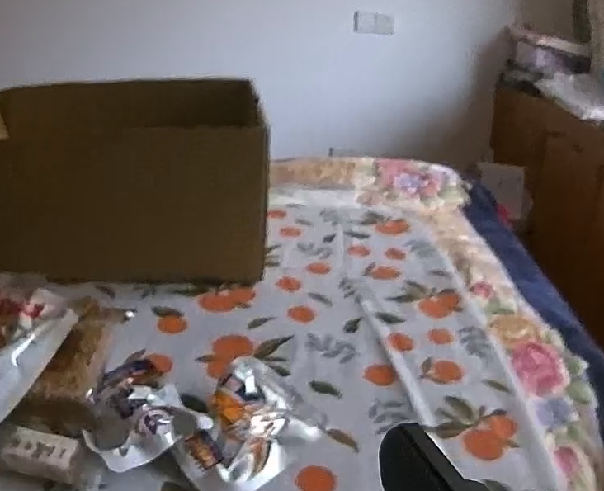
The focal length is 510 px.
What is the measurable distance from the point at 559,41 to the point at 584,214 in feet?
2.50

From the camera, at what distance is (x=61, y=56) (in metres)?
1.93

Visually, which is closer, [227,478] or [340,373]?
[227,478]

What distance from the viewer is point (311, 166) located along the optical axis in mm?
1411

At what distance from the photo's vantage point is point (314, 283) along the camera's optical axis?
40.8 cm

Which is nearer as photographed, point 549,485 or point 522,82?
point 549,485

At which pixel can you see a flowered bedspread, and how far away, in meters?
(514,307), 0.880 meters

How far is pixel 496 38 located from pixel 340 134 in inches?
34.47

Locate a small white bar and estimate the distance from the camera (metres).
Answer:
[40, 455], 0.205 metres

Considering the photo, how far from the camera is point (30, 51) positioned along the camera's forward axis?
6.224 ft

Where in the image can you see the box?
[93,191]

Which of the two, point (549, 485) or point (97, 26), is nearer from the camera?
point (549, 485)

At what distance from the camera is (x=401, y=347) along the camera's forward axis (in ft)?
1.12

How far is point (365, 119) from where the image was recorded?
7.210 feet

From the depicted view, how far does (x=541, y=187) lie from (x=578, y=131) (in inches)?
12.60

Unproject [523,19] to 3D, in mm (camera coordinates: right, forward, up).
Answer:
(1076, 2023, 1015)

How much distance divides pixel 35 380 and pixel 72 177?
0.15 m

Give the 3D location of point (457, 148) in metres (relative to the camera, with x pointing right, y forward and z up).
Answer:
(0.743, 2.281, 0.445)

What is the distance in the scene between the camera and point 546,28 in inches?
80.45

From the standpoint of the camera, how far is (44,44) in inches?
74.64
